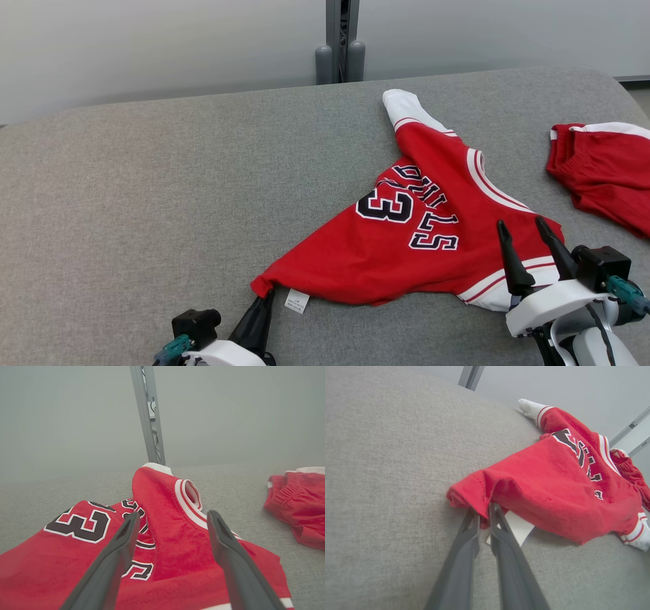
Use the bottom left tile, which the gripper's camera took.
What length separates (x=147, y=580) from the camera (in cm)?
17.0

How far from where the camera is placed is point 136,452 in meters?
0.715

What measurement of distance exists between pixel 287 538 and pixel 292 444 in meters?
0.585

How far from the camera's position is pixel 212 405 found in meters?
0.598

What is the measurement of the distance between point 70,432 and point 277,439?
0.796 meters

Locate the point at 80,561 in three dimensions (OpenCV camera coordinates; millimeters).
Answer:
(-90, 80, 181)

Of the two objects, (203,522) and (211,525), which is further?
(203,522)

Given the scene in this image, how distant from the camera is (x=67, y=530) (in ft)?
0.653

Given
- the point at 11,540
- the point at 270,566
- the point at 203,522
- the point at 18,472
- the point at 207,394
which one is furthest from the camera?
the point at 18,472

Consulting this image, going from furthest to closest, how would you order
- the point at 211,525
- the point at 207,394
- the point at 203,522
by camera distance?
the point at 207,394 → the point at 203,522 → the point at 211,525

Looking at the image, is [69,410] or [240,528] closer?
[240,528]

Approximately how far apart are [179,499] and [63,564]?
151 mm

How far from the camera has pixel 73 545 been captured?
0.629 feet

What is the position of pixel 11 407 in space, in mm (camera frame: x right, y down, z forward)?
(-564, -304, 654)

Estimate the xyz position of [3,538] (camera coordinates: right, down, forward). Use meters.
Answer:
(-0.255, 0.081, 0.265)

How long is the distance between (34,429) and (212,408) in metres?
0.692

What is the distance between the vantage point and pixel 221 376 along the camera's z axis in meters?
0.552

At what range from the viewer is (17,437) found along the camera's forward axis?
719mm

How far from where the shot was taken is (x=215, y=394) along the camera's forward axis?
580mm

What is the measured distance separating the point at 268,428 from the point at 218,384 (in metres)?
0.244

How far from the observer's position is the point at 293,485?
0.206 meters

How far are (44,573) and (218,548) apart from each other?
0.180m

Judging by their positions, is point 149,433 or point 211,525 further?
point 149,433
